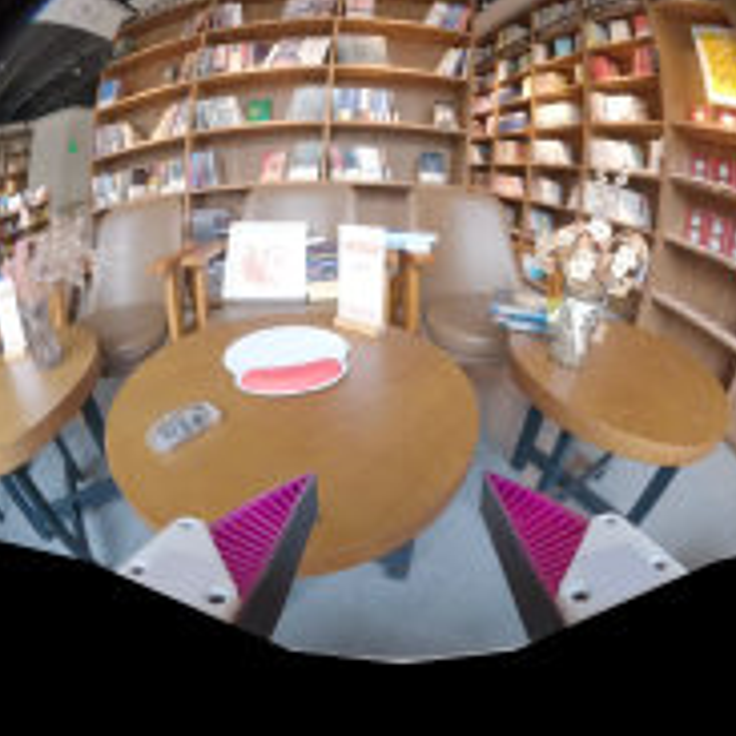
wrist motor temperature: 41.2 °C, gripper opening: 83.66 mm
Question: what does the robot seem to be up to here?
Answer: maybe tidying or picking something off a table

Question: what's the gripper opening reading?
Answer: the gripper opening reads 83.66 mm.

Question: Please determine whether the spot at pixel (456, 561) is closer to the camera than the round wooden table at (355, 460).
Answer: No

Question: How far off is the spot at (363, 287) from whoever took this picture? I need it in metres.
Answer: 0.704m

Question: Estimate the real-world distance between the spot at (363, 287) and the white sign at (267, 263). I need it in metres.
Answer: 0.627m

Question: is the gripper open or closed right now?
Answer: the gripper is open.

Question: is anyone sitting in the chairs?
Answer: no, they're empty

